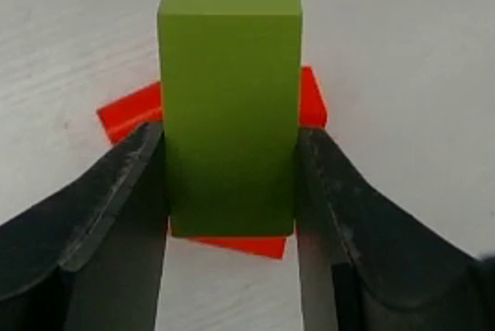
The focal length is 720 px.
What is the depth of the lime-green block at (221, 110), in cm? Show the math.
Real size ~ 2.4 cm
Edges: (165, 110), (296, 110)
Size in the image = 296 - 165 = 131 px
Distance = focal length * real size / size in the image = 720 * 2.4 / 131 = 13.2 cm
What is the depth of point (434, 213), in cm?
33.3
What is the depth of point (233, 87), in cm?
12.8
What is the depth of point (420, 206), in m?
0.332
